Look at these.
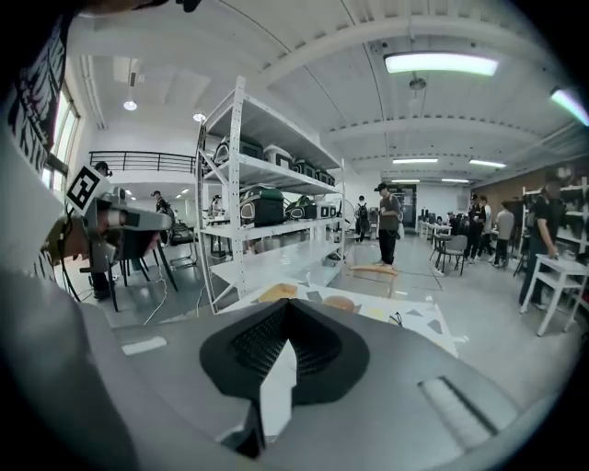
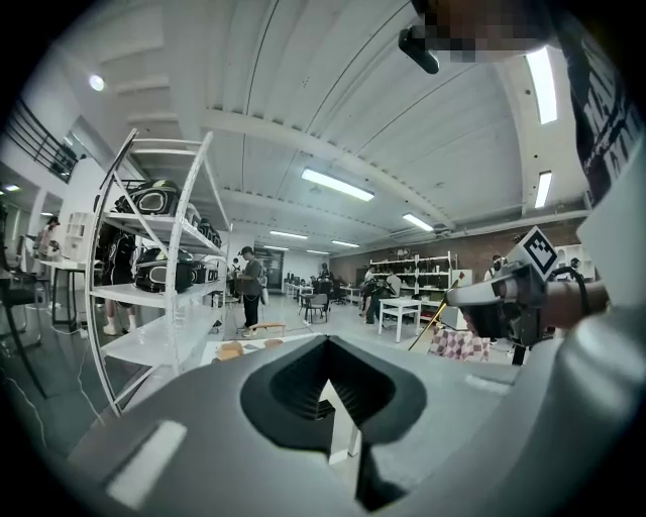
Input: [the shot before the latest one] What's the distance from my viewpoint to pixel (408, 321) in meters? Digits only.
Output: 0.347
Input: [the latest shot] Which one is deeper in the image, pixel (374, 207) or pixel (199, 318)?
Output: pixel (374, 207)
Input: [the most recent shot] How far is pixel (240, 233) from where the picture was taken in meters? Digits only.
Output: 5.045
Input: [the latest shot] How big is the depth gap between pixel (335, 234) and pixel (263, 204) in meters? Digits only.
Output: 2.104
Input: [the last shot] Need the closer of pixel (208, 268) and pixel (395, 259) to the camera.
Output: pixel (208, 268)
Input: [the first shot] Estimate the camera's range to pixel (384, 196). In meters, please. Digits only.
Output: 2.352
